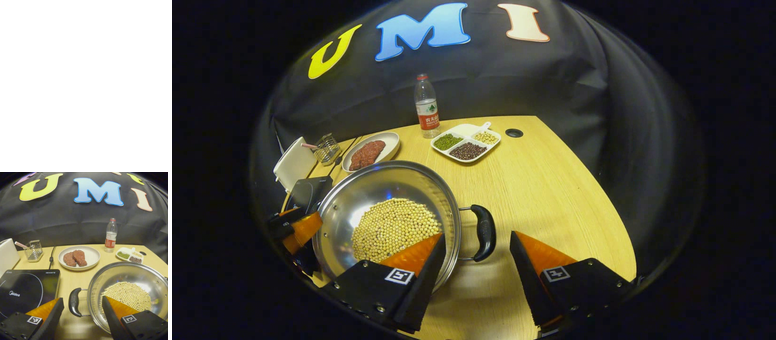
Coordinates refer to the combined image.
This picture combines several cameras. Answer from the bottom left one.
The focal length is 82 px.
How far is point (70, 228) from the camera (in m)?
0.502
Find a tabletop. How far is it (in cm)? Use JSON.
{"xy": [75, 282], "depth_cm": 28.8}
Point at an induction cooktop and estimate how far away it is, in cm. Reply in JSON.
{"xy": [24, 291], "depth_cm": 18.2}
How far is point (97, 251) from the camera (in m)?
0.408
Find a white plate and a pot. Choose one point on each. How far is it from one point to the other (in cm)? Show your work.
White plate: at (91, 258), depth: about 39.9 cm
Pot: at (142, 277), depth: about 23.1 cm
Gap in the image plane: about 19.3 cm
Depth gap = 39.9 - 23.1 = 16.8 cm
Straight-line distance = sqrt(gap in the image plane^2 + depth gap^2) = sqrt(19.3^2 + 16.8^2) = 25.6 cm
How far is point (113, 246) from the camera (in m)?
0.427
